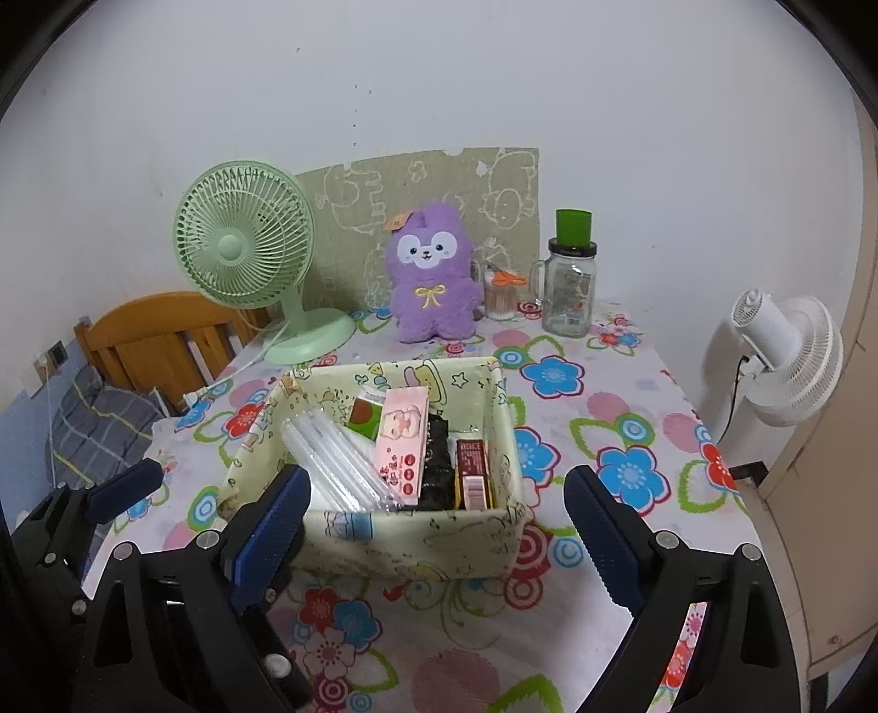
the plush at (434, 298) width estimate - 12.4 centimeters
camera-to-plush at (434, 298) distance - 47.9 centimeters
